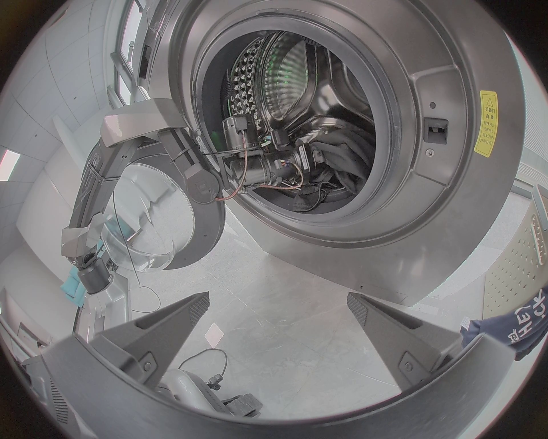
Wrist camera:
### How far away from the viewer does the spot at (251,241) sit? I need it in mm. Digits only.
775

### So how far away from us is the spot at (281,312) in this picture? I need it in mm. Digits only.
461

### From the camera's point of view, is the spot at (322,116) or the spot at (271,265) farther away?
spot at (271,265)

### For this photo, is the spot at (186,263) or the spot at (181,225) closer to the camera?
spot at (181,225)

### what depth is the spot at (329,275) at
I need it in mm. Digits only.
430

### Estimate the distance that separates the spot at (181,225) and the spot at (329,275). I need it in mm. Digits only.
459

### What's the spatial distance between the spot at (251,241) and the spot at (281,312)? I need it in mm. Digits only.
403

